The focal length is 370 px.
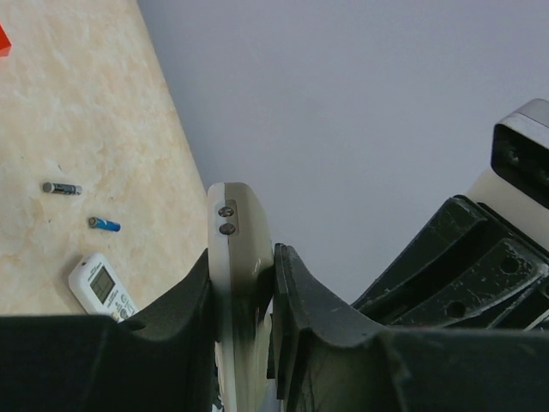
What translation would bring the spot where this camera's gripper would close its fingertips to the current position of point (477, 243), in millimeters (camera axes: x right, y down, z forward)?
(120, 1, 59)

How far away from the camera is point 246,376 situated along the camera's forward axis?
118 millimetres

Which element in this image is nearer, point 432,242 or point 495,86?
point 432,242

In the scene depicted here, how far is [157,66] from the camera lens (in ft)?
2.16

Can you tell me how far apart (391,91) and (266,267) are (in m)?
0.68

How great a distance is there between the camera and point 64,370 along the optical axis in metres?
0.03

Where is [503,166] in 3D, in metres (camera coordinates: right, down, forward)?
(0.120, -0.021, 0.201)

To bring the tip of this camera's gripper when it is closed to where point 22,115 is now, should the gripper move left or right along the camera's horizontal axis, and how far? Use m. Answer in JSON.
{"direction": "left", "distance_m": 0.222}

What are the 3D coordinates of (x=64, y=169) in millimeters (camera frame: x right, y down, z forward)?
(-214, -37, 363)

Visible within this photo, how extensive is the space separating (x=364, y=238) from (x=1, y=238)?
0.69m

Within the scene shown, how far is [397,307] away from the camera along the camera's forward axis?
210 mm

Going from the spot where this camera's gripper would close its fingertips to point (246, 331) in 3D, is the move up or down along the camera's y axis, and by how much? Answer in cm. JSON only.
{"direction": "down", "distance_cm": 2.0}

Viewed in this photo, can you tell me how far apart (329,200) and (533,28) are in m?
0.46

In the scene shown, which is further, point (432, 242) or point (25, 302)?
point (25, 302)

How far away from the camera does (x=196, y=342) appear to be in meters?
0.07

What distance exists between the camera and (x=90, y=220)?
1.246 ft

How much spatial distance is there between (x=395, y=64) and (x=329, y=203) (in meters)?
0.30

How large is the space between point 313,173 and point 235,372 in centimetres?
68.5

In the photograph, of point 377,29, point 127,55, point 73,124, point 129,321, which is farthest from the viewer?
point 377,29

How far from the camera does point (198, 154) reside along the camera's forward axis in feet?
2.59

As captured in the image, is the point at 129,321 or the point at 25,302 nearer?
the point at 129,321

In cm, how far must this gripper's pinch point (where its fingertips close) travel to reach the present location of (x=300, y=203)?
66.7

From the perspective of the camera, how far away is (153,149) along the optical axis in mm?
570

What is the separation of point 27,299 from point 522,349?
0.34 m

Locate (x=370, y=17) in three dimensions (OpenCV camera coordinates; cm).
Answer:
(17.0, -33.8, 67.4)

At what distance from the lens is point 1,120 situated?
299 mm

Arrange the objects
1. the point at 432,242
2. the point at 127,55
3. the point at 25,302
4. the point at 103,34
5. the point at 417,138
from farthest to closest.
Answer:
1. the point at 417,138
2. the point at 127,55
3. the point at 103,34
4. the point at 25,302
5. the point at 432,242
